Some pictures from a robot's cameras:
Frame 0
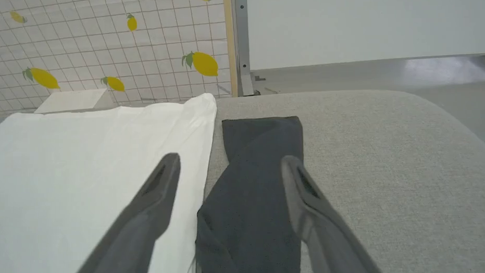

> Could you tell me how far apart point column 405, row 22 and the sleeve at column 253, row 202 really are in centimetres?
Roughly 106.3 cm
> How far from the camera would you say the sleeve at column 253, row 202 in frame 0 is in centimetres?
Roughly 23.4 cm
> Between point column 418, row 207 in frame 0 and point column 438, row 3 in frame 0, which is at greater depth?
Point column 438, row 3 in frame 0
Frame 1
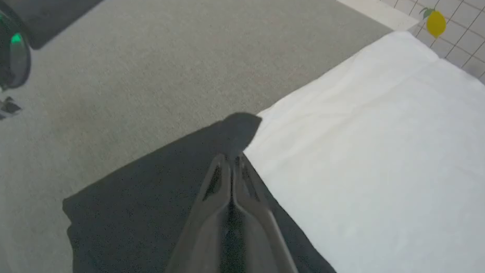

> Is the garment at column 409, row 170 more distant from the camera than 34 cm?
No
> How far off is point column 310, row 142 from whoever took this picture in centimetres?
Roughly 22.1 cm
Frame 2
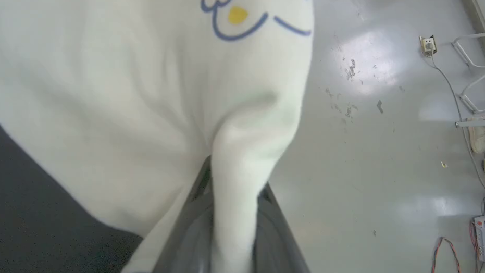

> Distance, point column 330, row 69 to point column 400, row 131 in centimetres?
Roughly 47.1 cm
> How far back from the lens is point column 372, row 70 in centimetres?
Roughly 110.8 cm
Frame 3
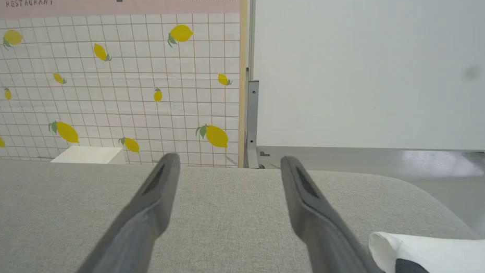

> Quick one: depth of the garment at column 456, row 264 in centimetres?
Roughly 28.4 cm
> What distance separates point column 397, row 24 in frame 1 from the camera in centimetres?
Roughly 73.4 cm
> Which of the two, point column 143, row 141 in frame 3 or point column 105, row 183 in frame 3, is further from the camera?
Point column 143, row 141 in frame 3
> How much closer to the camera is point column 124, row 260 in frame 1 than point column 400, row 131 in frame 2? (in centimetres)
97.1 cm
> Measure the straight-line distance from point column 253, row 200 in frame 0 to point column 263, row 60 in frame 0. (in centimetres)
Roughly 90.1 cm
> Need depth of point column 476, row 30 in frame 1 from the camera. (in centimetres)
Roughly 66.1 cm
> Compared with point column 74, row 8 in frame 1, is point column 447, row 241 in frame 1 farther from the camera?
Yes
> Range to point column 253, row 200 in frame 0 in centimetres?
Roughly 23.5 cm
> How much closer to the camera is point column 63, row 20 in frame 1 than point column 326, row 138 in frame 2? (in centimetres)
73.3 cm
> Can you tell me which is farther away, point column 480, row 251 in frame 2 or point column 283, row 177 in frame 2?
Point column 480, row 251 in frame 2
